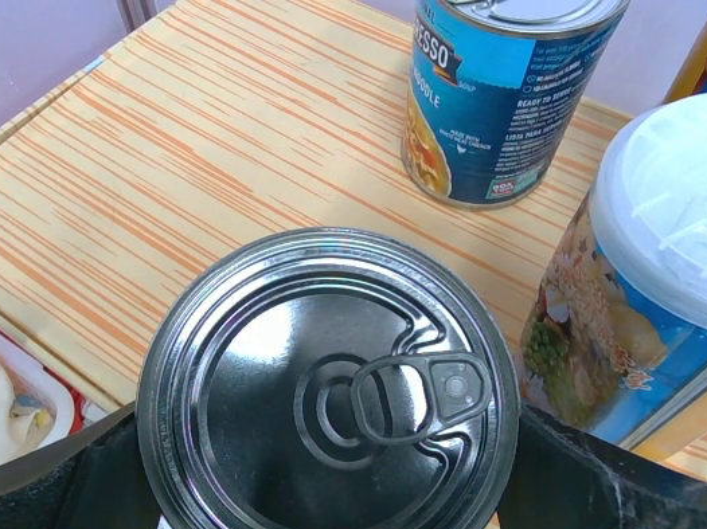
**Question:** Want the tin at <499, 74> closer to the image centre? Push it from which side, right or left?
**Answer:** right

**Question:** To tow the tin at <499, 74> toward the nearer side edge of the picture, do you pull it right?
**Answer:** yes

